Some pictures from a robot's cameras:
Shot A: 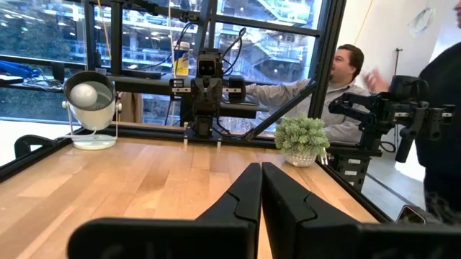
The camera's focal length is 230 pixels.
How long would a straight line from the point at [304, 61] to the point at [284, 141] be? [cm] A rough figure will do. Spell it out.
Two hundred fifty-two centimetres

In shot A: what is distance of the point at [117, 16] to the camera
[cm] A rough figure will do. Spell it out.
One hundred three centimetres

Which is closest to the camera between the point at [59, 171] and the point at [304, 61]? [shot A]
The point at [59, 171]

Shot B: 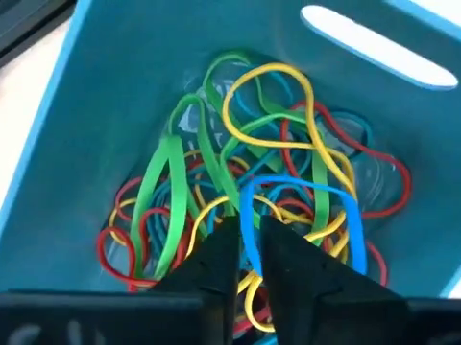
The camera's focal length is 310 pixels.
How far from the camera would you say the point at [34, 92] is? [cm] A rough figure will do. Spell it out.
Fifteen centimetres

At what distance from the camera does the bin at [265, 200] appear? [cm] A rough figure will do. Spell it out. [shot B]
Fourteen centimetres

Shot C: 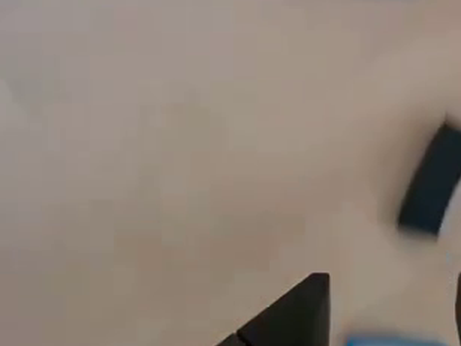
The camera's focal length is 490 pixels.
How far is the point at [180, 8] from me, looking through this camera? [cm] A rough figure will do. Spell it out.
Twenty-one centimetres

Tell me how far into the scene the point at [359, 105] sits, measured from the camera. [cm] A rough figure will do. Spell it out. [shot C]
Twenty-one centimetres

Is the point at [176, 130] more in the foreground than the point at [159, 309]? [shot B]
No

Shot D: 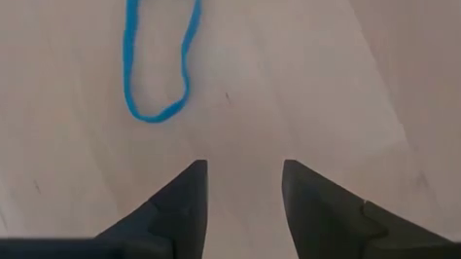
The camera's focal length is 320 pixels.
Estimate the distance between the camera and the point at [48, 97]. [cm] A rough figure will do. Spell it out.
Fifteen centimetres

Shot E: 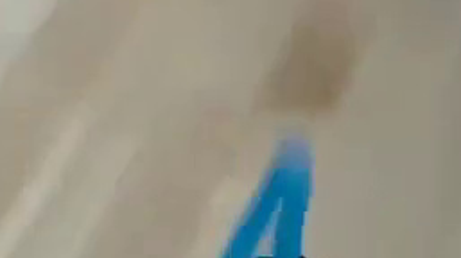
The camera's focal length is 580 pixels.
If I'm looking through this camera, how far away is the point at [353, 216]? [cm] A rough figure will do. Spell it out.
Thirty-four centimetres

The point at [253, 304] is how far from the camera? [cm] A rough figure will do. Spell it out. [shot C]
Twenty-one centimetres

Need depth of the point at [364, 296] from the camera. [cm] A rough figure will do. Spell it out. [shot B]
Six centimetres

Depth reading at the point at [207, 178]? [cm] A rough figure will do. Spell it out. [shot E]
Thirty-three centimetres

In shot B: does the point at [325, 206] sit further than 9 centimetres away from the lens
Yes

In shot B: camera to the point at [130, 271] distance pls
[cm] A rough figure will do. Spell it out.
Fifteen centimetres

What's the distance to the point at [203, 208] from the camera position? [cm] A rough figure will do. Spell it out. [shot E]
Thirty-two centimetres

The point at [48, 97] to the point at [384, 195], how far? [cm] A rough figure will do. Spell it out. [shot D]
Seventeen centimetres

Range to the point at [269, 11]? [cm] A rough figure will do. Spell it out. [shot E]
Forty centimetres

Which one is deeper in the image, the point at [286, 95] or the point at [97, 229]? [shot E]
The point at [286, 95]

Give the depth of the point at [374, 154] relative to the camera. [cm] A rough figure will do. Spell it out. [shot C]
Twenty-one centimetres

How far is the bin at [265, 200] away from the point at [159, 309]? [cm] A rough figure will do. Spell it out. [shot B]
Eleven centimetres

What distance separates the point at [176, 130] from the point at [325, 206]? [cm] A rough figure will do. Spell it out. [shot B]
Eight centimetres

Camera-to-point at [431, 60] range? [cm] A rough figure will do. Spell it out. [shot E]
Forty centimetres

